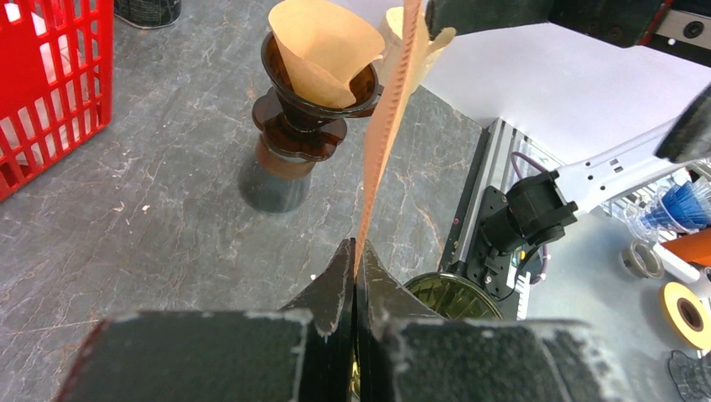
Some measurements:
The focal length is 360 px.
I want to know how far the seated filter at 323,46 is from the camera. 34.1cm.
Is it the spot at pixel 80,208 or the spot at pixel 547,69 that's farther from the camera? The spot at pixel 547,69.
Work out how far the spot at pixel 302,65 is from the camera's viewpoint. 26.5cm.
Under 180cm from the camera, the spot at pixel 611,235? Return a boolean. True
